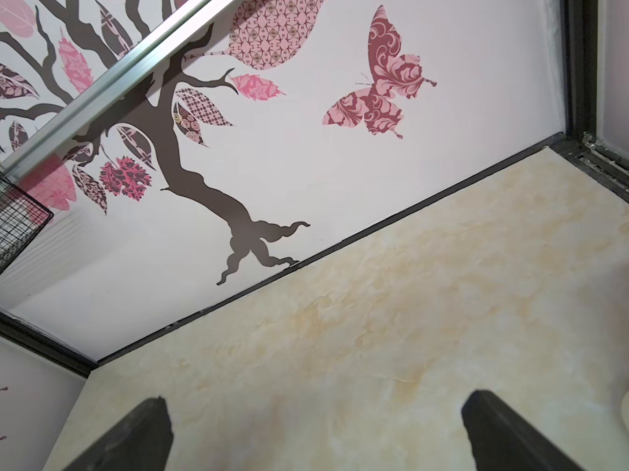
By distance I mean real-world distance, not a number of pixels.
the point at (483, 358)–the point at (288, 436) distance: 270 millimetres
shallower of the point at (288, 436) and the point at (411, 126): the point at (288, 436)
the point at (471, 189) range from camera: 545 millimetres
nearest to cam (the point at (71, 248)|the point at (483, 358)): the point at (483, 358)
